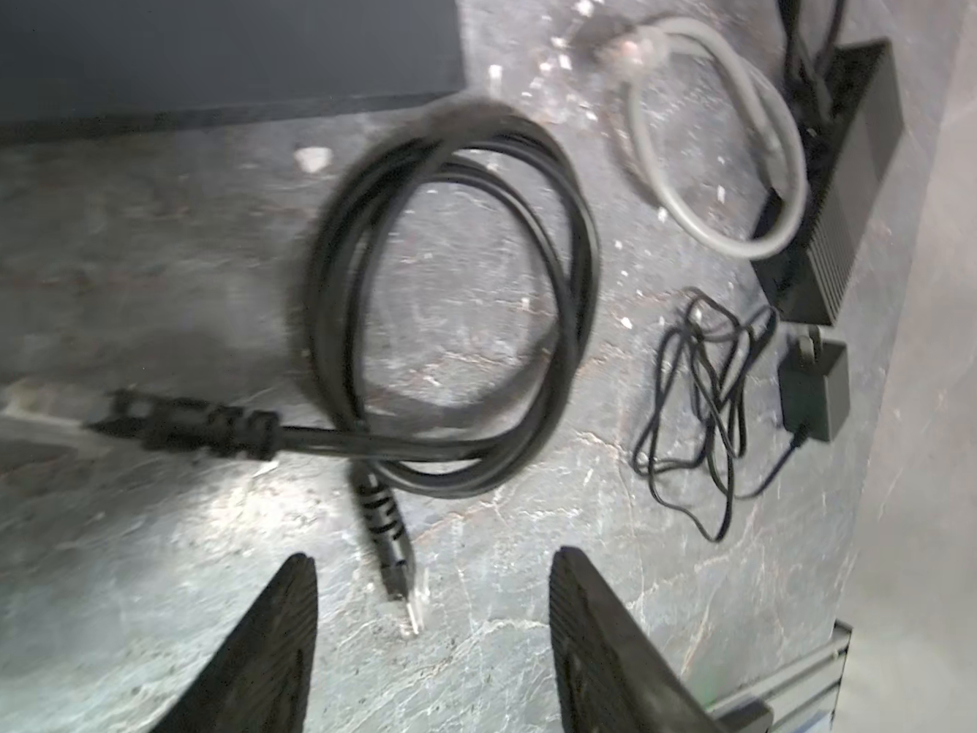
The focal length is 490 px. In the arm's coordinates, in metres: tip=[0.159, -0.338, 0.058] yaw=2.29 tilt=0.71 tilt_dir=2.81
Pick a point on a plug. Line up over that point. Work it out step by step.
Plug: at (812, 374)
Going straight down, the gripper lands at: (317, 487)
Offset right in the picture ≈ 0.305 m
Offset up in the picture ≈ -0.016 m (measured parallel to the ground, though from here the point appears above the landing spot)
Picture right, in the arm's axes = (cos(yaw), sin(yaw)) = (cos(2.29), sin(2.29)) = (-0.659, 0.752)
Picture up, in the arm's axes = (-sin(yaw), cos(yaw)) = (-0.752, -0.659)
Move = offset right × picture right + offset up × picture up = 0.305 × (-0.659, 0.752) + (-0.016) × (-0.752, -0.659) = (-0.189, 0.240) m
Goal = tip + move = (0.159, -0.338) + (-0.189, 0.240) = (-0.030, -0.098) m
Length of the move = √((-0.189)² + 0.240²) = 0.305 m
Lined up already (within 0.02 m)? 0.305 ≥ 0.02, so no
